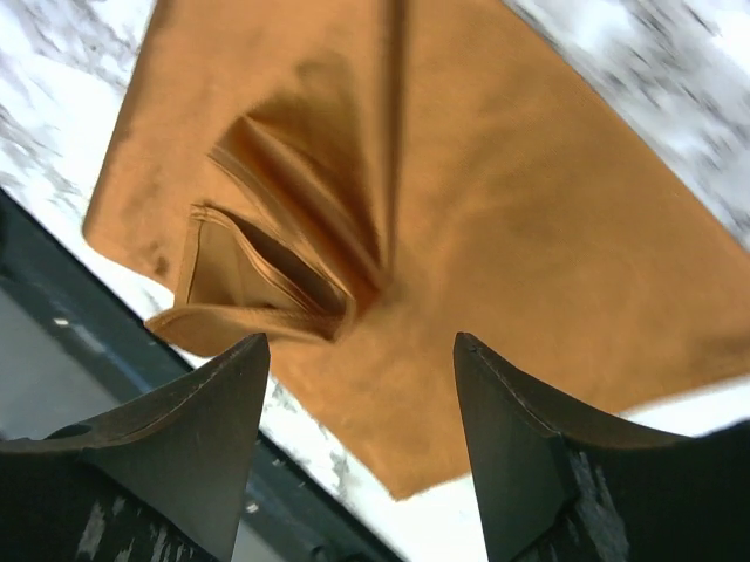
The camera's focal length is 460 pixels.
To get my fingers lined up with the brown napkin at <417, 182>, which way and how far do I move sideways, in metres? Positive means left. -0.023
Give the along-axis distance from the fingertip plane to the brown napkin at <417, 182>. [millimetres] 77
